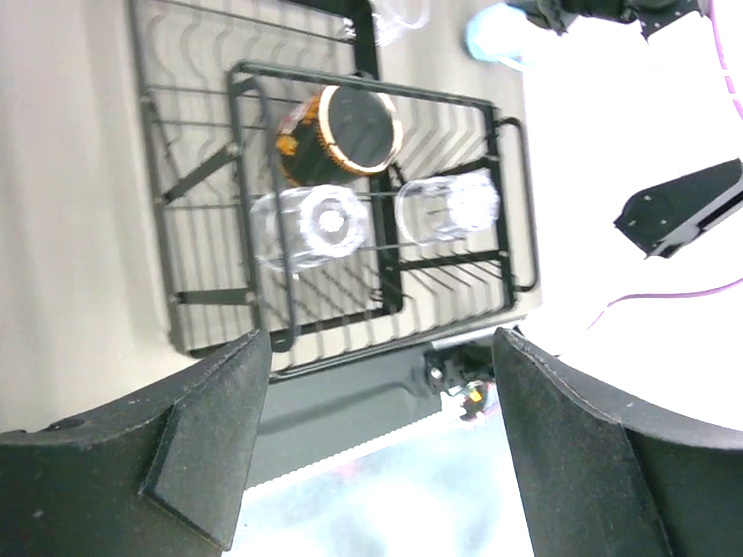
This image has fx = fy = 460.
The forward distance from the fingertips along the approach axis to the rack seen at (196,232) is 0.272 m.
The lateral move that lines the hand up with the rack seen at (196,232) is 0.200 m left.
